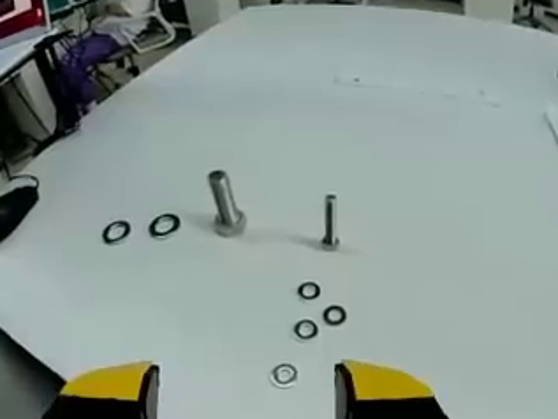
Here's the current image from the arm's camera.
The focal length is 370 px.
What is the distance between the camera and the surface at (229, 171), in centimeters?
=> The surface at (229, 171) sits about 45cm away.
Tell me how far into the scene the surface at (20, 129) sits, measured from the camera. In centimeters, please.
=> About 211cm.
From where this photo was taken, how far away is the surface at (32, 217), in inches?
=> The camera is 17in from the surface at (32, 217).
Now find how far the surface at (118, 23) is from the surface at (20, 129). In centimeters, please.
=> Close to 102cm.
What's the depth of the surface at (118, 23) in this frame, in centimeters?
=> Approximately 202cm.
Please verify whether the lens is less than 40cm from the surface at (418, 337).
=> Yes.
